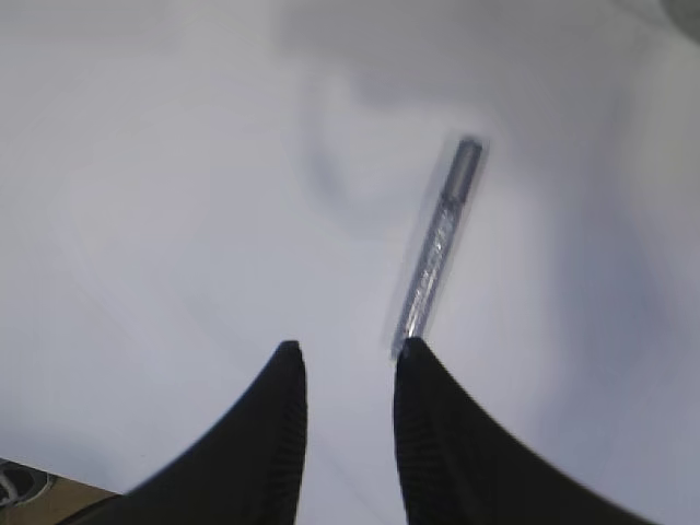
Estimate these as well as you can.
What is the depth value of the spot at pixel <263, 166>? Answer: 30.1cm
Give the depth of the spot at pixel <268, 400> relative to the camera. Answer: 8.9cm
Guess how far the spot at pixel <560, 388> is from the lens. Answer: 29.8cm
How far is the spot at pixel <59, 201> from where the picture was taken? Answer: 32.4cm
Can you estimate how far the spot at pixel <268, 400> is from the spot at pixel <263, 166>? Answer: 22.5cm
Please compute the straight-line distance between the spot at pixel <599, 67> and the spot at pixel <103, 48>. Answer: 26.6cm
Estimate how far from the lens the spot at pixel <103, 48> is. Answer: 30.5cm
What is the distance between the camera and the spot at pixel <318, 253>? Answer: 30.5cm
